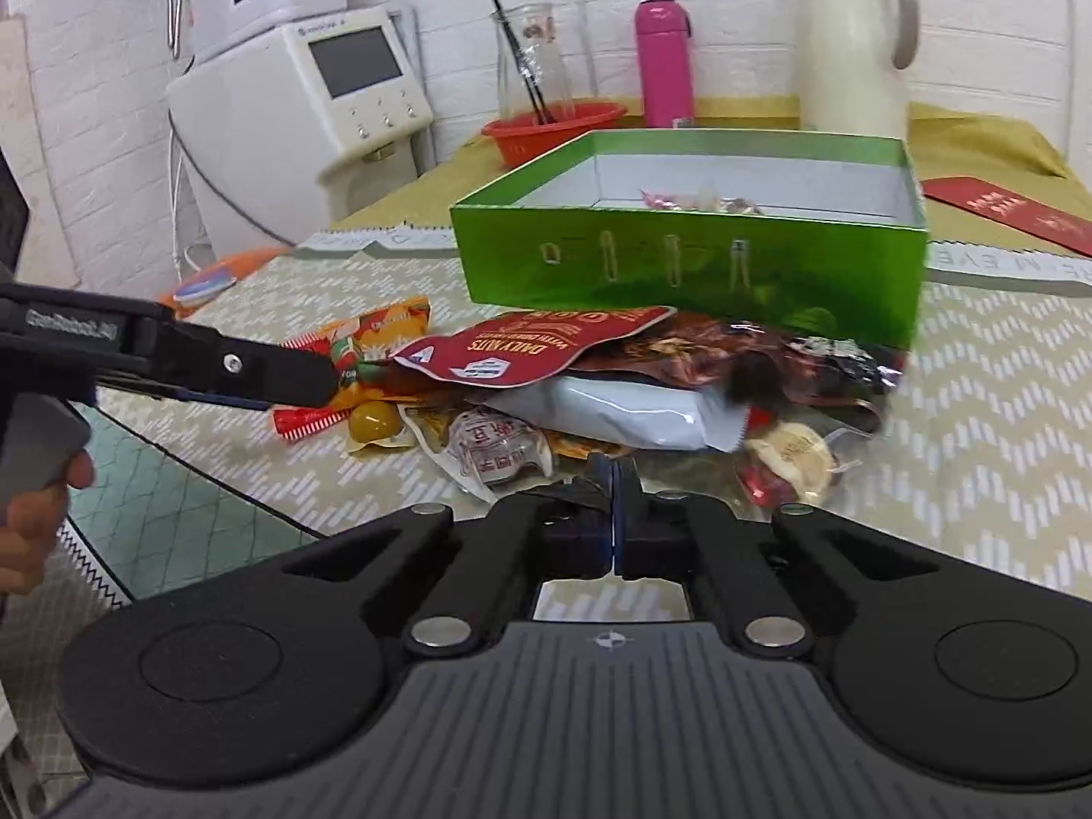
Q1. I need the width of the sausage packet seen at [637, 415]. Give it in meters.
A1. Around 0.023 meters across.

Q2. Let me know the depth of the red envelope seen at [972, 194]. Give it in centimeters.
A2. Close to 46.0 centimeters.

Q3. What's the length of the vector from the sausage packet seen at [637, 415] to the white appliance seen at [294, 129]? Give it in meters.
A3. Estimated: 0.713 meters.

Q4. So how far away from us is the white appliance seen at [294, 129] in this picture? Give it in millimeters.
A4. Depth: 663 millimeters.

